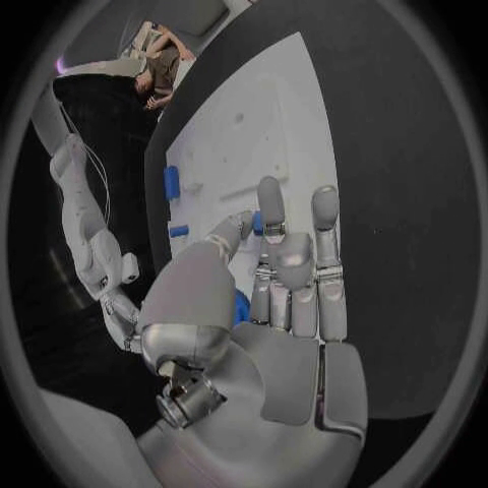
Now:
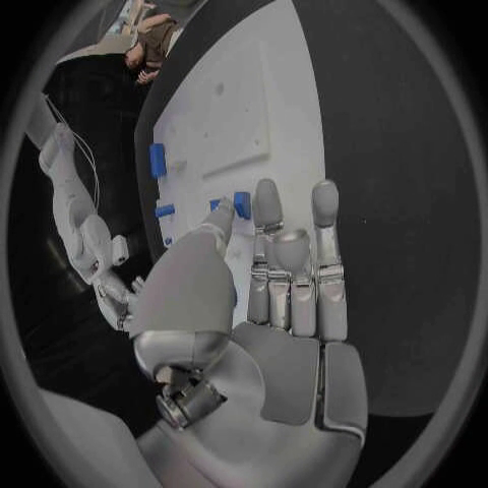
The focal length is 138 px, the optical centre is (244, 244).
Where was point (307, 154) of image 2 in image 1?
[321, 176]
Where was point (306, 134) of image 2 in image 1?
[320, 159]
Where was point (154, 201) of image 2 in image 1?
[164, 223]
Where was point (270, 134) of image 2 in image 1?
[288, 159]
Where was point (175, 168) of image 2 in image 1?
[190, 190]
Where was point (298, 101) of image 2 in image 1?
[311, 129]
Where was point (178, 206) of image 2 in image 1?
[192, 227]
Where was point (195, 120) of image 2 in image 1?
[213, 145]
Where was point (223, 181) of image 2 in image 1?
[241, 203]
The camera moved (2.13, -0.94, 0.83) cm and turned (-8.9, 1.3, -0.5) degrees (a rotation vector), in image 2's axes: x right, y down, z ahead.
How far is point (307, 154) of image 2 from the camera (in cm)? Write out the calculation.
Same point in image 1: (321, 176)
Lens distortion: too large to triangulate
Estimated depth ≈ 10.9 cm
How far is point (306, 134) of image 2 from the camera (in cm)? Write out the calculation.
Same point in image 1: (320, 159)
Lens distortion: too large to triangulate
Estimated depth ≈ 10.4 cm
